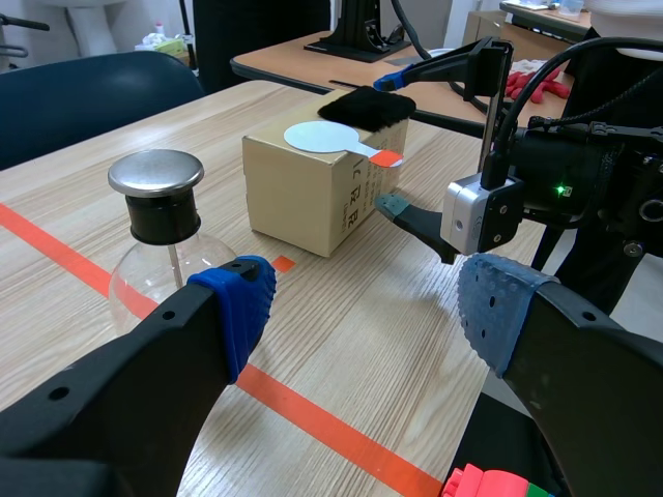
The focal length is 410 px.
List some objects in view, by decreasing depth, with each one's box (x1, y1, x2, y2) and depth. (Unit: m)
- cardboard box: [154, 38, 186, 57]; 1.915 m
- black monitor stand: [305, 0, 410, 62]; 0.998 m
- red glove: [506, 68, 570, 104]; 0.809 m
- dark blue chair: [0, 52, 204, 170]; 0.570 m
- black fuzzy cloth: [318, 86, 416, 133]; 0.415 m
- cardboard box: [242, 90, 408, 257]; 0.371 m
- glass bottle: [108, 150, 236, 334]; 0.241 m

